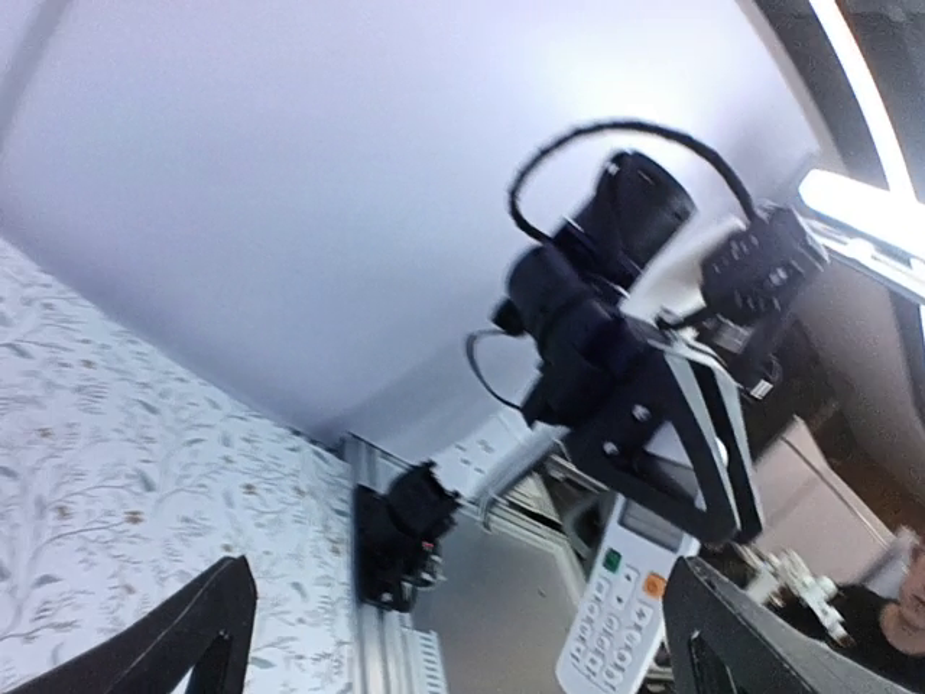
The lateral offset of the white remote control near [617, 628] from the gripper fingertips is 7.2 cm right.
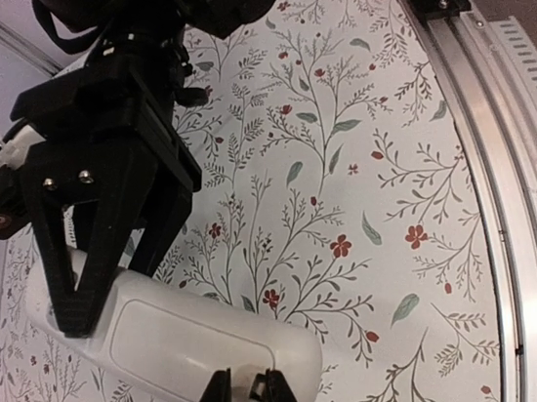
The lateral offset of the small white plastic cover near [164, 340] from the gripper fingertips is 3.0 cm left.
